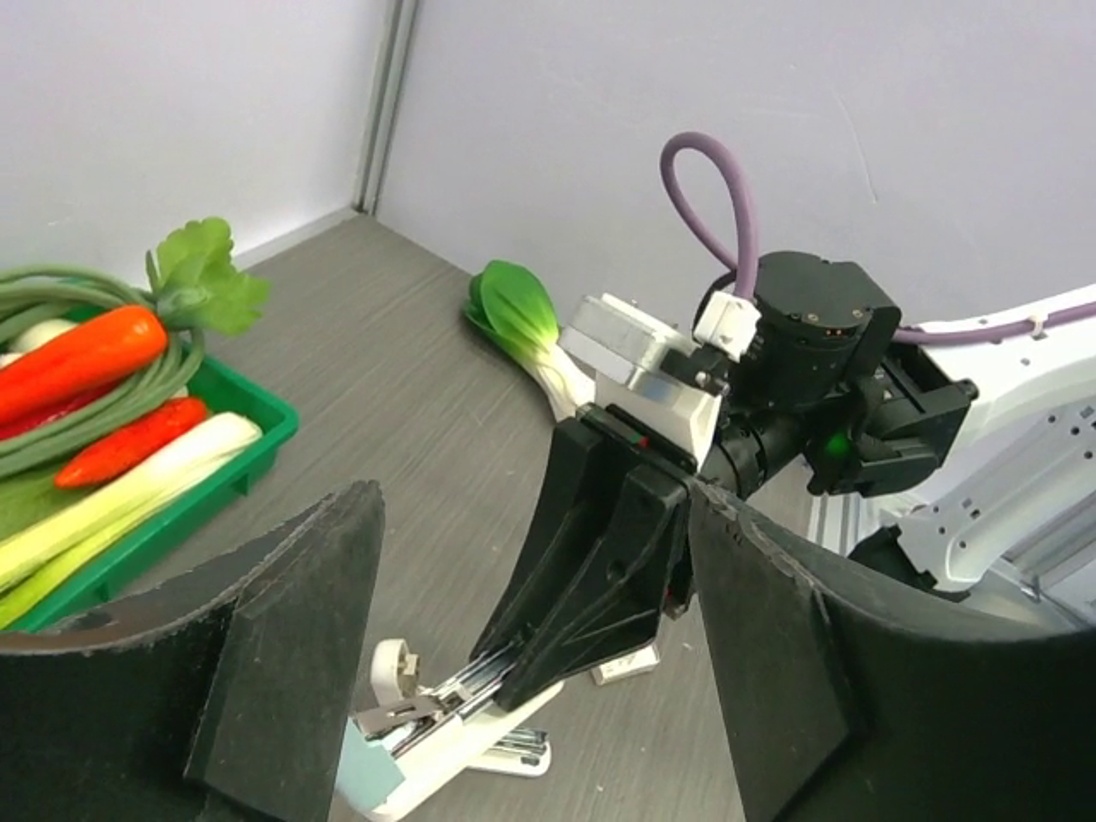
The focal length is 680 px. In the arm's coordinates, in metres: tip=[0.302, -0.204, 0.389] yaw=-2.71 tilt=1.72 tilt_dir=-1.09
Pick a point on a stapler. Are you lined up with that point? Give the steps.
Stapler: at (437, 745)
Going straight down, the gripper lands at: (407, 772)
Gap right in the picture ≈ 0.010 m
Gap up in the picture ≈ 0.011 m
Picture right, in the arm's axes = (cos(yaw), sin(yaw)) = (cos(-2.71), sin(-2.71)) = (-0.908, -0.418)
Picture up, in the arm's axes = (-sin(yaw), cos(yaw)) = (0.418, -0.908)
Move = gap right · picture right + gap up · picture up = 0.010 · (-0.908, -0.418) + 0.011 · (0.418, -0.908) = (-0.004, -0.014) m
Target = tip + move = (0.302, -0.204) + (-0.004, -0.014) = (0.298, -0.218) m
Distance to move = √((-0.004)² + (-0.014)²) = 0.015 m
Lined up (within 0.02 m)? 0.015 < 0.02, so yes
